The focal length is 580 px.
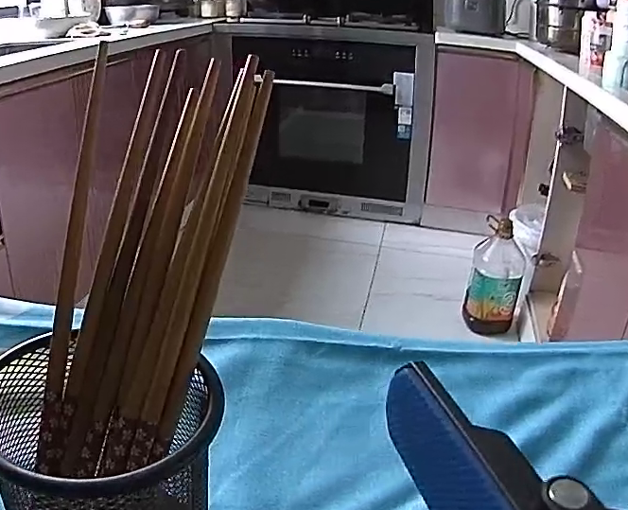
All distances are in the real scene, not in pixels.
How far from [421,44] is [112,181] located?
1.26m

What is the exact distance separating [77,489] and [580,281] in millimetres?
1223

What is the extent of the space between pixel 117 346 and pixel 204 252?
0.05 meters

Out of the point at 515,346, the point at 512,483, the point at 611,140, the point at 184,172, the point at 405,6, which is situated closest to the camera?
the point at 512,483

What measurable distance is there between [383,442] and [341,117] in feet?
6.83

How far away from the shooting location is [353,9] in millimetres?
2426

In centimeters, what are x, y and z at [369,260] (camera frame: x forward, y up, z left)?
(211.0, -2.2, -20.2)

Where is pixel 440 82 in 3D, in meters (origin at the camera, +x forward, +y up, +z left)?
(2.133, 0.635, -0.508)

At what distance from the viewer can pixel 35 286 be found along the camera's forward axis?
4.285 feet

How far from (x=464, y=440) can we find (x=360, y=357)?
0.27m

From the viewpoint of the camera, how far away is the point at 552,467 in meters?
0.29

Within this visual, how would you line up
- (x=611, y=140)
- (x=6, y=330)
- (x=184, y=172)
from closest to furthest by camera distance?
(x=184, y=172)
(x=6, y=330)
(x=611, y=140)

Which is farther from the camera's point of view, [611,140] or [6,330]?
[611,140]

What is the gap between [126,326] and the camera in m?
0.21

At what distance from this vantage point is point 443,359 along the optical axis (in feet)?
1.22

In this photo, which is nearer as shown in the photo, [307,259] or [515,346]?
[515,346]

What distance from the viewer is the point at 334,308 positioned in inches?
71.07

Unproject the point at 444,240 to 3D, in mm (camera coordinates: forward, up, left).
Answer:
(2293, 50, -529)

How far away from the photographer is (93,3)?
6.687 ft

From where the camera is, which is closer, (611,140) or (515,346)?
(515,346)

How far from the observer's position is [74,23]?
163.8 cm

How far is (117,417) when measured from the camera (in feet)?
0.67

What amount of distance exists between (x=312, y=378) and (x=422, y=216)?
2100 millimetres
